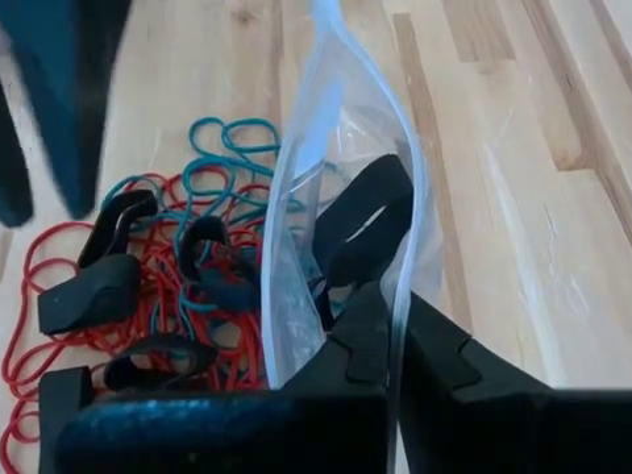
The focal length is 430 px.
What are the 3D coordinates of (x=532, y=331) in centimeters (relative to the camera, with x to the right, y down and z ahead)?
(12.1, 5.3, 23.0)

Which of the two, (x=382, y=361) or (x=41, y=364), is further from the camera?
(x=41, y=364)

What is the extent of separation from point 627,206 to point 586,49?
13.7cm

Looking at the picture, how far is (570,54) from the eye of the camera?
311mm

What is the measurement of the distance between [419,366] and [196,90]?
0.297 m

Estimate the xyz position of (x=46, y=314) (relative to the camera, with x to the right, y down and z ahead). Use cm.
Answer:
(-14.1, 4.1, 23.4)

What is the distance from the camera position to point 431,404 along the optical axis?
66 millimetres

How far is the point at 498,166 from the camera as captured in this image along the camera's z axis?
0.275m

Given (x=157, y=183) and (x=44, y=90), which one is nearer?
(x=44, y=90)

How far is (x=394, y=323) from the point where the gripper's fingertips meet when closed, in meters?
0.026

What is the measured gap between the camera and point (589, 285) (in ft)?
0.781

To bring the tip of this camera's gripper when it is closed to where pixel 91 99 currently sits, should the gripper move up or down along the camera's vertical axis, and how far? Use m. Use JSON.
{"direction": "up", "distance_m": 0.056}

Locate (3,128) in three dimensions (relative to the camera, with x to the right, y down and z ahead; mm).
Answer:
(-89, -31, 128)

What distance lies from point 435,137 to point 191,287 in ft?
0.605

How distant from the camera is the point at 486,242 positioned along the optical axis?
0.833 ft

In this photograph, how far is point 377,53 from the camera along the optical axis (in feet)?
1.058

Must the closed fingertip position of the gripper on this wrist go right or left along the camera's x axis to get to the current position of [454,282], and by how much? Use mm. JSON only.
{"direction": "right", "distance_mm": 63}

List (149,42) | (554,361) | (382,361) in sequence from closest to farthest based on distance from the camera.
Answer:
(382,361), (554,361), (149,42)

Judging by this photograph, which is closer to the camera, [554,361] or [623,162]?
[554,361]

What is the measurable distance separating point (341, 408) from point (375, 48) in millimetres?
333

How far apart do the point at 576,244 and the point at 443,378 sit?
23.5 cm

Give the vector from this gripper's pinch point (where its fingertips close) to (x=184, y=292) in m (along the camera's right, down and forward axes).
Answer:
(-0.089, 0.012, 0.128)

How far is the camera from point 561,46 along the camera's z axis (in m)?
0.314

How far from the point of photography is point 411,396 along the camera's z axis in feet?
0.252

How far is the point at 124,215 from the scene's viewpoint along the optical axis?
10.28 inches

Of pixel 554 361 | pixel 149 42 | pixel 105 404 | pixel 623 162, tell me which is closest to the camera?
pixel 105 404

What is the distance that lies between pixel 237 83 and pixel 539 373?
0.275 m
